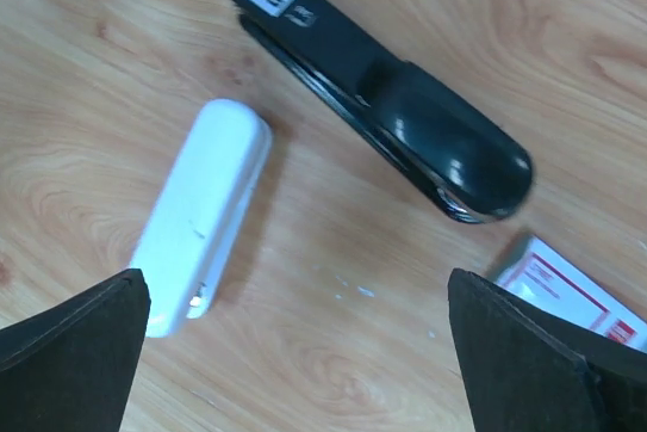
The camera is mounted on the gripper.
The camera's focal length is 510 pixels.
| fingertips to the slanting black stapler at [393, 116] | 8 cm. |
| forward reach from the gripper tips to the white plastic stapler at [203, 211] | 5 cm. |
| side offset from the fingertips to the white plastic stapler at [203, 211] | Left: 3 cm. |
